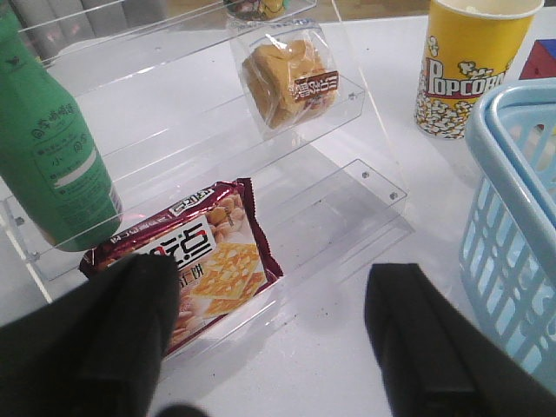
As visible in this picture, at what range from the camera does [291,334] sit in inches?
15.74

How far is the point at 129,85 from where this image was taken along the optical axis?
2.324ft

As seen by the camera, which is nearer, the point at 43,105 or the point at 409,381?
the point at 409,381

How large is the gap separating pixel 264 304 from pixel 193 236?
122 mm

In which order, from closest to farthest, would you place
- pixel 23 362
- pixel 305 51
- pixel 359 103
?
pixel 23 362
pixel 305 51
pixel 359 103

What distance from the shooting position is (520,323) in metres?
0.32

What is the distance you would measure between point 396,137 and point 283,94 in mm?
255

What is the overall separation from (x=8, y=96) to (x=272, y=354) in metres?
0.29

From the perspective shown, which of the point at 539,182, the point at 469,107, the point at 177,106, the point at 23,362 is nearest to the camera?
the point at 23,362

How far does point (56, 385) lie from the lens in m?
0.07

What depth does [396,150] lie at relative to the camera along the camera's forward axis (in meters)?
0.57

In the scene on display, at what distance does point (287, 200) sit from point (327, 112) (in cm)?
12.6

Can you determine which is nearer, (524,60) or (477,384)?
(477,384)

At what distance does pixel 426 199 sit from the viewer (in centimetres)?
50.7

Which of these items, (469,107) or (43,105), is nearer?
(43,105)

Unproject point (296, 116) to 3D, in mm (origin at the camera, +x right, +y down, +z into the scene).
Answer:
(17, -69, 405)

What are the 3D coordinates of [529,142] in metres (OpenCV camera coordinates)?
(0.212, -0.040, 0.363)

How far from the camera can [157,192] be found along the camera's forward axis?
53.5 centimetres

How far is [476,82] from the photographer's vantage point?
1.656ft

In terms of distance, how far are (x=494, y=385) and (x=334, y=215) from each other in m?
0.43

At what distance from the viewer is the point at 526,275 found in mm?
304

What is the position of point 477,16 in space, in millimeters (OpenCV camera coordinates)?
(206, -180, 447)

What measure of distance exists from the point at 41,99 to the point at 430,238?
389 millimetres
